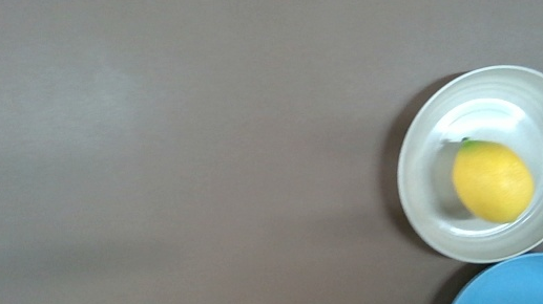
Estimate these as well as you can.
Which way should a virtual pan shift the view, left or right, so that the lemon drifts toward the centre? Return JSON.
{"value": "right"}
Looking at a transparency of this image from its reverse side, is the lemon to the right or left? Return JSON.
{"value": "left"}
